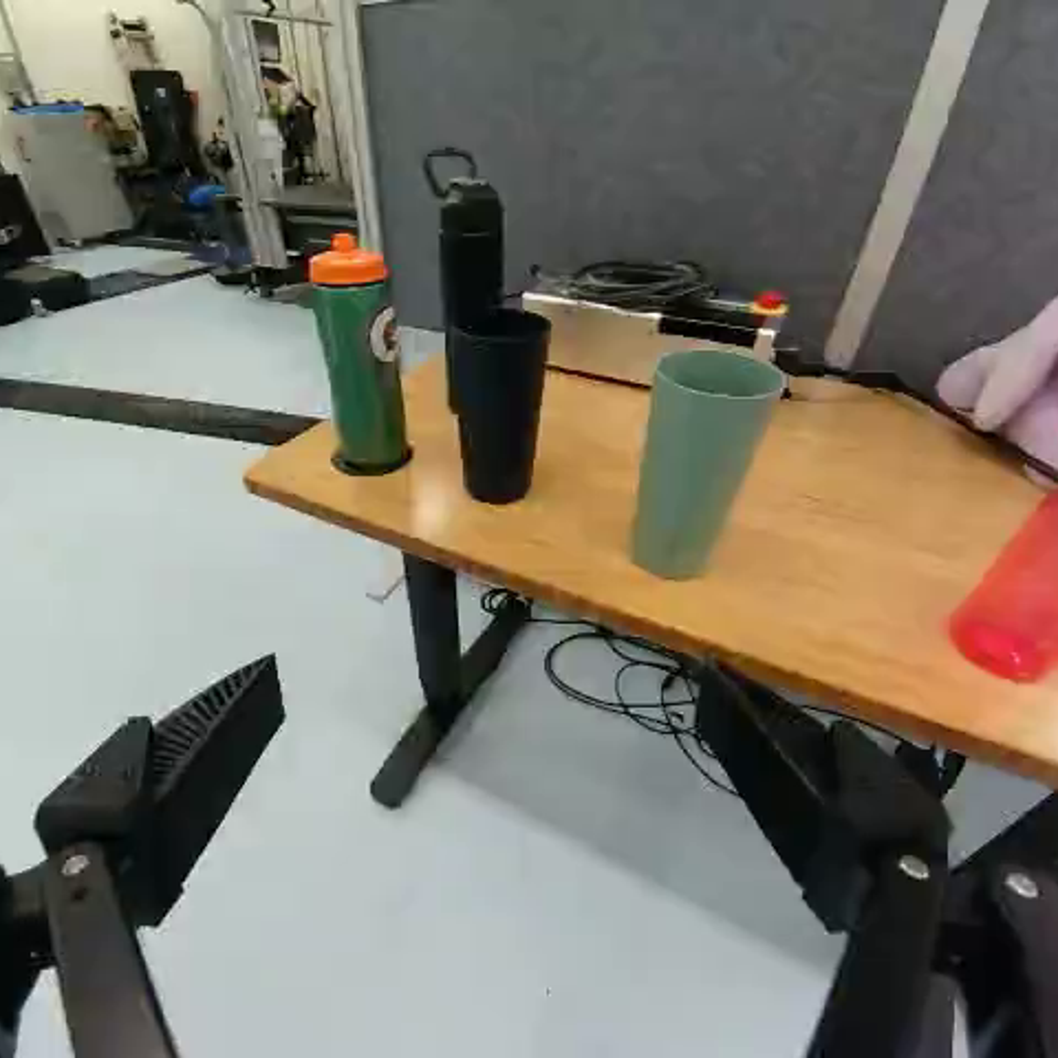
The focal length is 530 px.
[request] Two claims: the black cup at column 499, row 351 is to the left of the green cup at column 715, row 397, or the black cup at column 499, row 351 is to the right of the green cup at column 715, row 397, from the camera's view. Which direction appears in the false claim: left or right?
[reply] Right
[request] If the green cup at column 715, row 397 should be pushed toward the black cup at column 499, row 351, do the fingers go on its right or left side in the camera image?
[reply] Right
